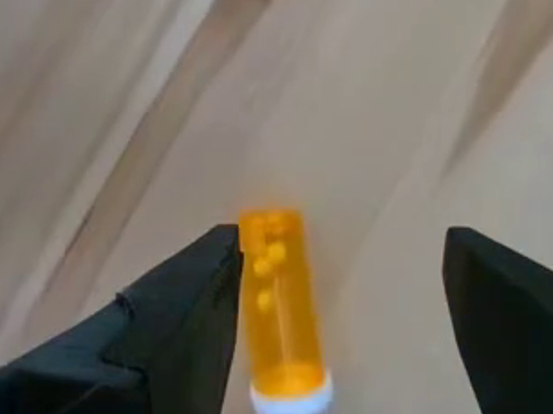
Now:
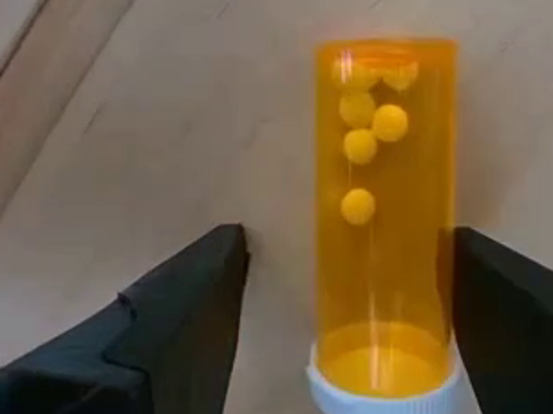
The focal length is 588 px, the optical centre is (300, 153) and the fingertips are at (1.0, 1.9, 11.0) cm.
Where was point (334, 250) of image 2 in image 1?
[254, 335]
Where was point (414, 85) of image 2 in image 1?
[285, 233]
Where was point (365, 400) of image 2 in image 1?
[279, 399]
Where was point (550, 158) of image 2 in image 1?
[358, 270]
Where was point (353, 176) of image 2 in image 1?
[260, 285]
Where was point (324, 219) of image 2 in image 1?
[248, 311]
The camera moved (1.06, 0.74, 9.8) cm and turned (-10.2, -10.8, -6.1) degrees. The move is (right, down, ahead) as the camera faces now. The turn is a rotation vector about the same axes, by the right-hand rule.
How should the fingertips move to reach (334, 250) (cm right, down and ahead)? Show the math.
Same point in image 1: (254, 335)
Lens distortion: small
Without the rotation = (254, 335) rotated by (10.2, 10.8, 6.1) degrees = (352, 225)
Disparity in y = 225 - 250 = -25 px
Pixels from centre = 225 - 153 = 72 px
Depth = (focal length · move down - pixels from centre · move ahead) / disparity = (588 · 0.74 - 72 · 9.8) / (-25) = (435.12 - 705.6) / (-25) = -270.48 / (-25) = 10.8 cm
Right of the camera = (x - centre x) · depth / focal length = (334 - 300) · 10.8 / 588 = 0.6 cm
Down from the camera = (y - centre y) · depth / focal length = (250 - 153) · 10.8 / 588 = 1.8 cm
Offset = (right, down, depth) - fingertips = (0.6, 1.8, 10.8) - (1.0, 1.9, 11.0) = (-0.4, -0.1, -0.2) cm
If I closed now, would that point be between the fingertips? yes
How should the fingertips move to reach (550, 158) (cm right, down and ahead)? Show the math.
Same point in image 1: (358, 270)
Lens distortion: small
Without the rotation = (358, 270) rotated by (10.2, 10.8, 6.1) degrees = (463, 177)
Disparity in x = 463 - 550 = -87 px
Pixels from centre = 463 - 300 = 163 px
Depth = (focal length · move right - pixels from centre · move ahead) / disparity = (588 · 1.06 - 163 · 9.8) / (-87) = (623.28 - 1597.4) / (-87) = -974.12 / (-87) = 11.2 cm
Right of the camera = (x - centre x) · depth / focal length = (550 - 300) · 11.2 / 588 = 4.8 cm
Down from the camera = (y - centre y) · depth / focal length = (158 - 153) · 11.2 / 588 = 0.1 cm
Offset = (right, down, depth) - fingertips = (4.8, 0.1, 11.2) - (1.0, 1.9, 11.0) = (3.8, -1.8, 0.2) cm
If I closed now, would that point be between the fingertips? maybe
